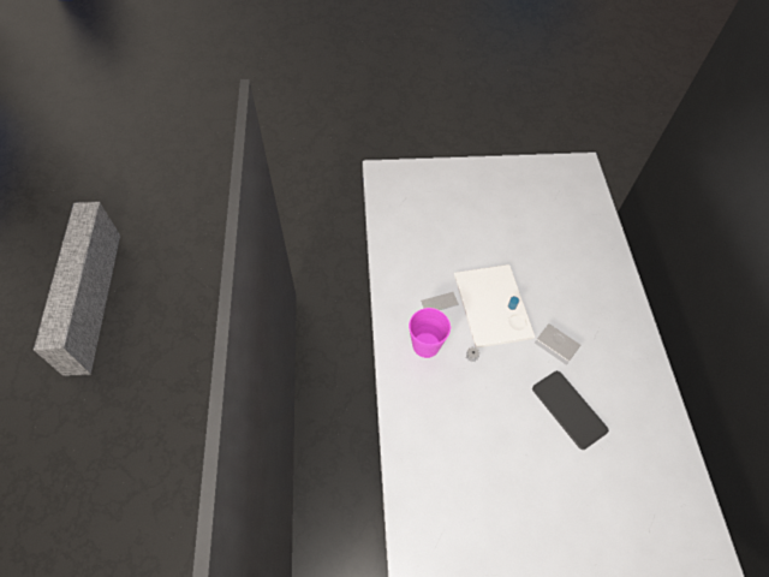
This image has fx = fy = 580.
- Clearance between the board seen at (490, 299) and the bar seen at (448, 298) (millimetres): 9 millimetres
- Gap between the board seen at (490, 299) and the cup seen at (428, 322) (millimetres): 69 millimetres
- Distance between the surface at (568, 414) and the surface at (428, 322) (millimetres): 330 millimetres
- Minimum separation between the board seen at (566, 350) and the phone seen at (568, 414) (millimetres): 24 millimetres
